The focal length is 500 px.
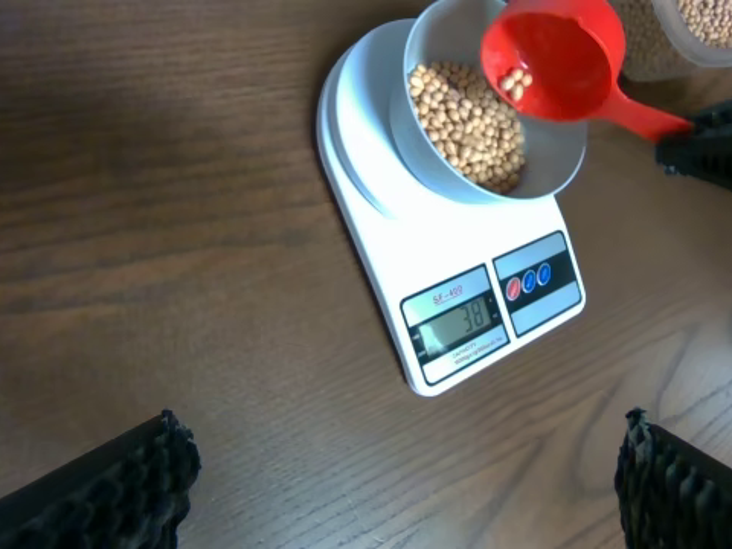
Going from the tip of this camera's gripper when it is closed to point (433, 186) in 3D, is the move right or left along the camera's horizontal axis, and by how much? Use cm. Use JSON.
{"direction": "right", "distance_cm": 3.1}

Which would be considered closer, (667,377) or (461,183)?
(461,183)

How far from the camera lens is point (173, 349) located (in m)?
0.265

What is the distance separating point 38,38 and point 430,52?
0.686ft

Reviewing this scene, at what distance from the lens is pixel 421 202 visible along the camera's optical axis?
0.950ft

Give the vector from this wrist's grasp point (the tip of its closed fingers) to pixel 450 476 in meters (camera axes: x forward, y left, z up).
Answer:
(0.211, -0.045, -0.093)

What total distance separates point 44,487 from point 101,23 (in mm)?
286

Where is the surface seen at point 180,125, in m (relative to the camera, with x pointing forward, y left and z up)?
(0.286, 0.103, 0.083)

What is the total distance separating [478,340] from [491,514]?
0.370 ft

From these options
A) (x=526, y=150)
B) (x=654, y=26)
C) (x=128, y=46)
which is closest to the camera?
(x=128, y=46)

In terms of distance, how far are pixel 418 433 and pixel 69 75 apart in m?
0.277

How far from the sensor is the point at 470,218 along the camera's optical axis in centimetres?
30.6

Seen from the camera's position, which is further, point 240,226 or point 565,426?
point 565,426

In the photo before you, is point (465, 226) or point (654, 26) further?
point (654, 26)

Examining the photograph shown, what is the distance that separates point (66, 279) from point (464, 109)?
234 millimetres

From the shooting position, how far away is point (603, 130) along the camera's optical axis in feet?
1.348

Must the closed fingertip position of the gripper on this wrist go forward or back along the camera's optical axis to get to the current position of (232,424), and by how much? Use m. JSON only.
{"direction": "forward", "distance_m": 0.173}

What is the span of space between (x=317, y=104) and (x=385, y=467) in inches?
8.74

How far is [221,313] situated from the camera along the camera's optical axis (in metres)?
0.276

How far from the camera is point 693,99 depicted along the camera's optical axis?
0.468 metres

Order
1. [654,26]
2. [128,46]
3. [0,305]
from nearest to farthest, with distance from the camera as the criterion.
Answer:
[0,305] < [128,46] < [654,26]

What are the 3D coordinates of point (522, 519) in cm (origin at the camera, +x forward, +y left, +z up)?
(31.8, -10.4, -16.2)

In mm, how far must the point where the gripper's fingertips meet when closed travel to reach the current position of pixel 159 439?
46

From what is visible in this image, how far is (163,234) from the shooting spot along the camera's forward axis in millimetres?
273

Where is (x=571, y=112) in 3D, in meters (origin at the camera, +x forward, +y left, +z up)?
(0.234, -0.101, 0.080)

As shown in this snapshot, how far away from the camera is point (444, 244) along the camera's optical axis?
30.5 cm

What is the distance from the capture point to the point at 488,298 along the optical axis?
1.035 feet
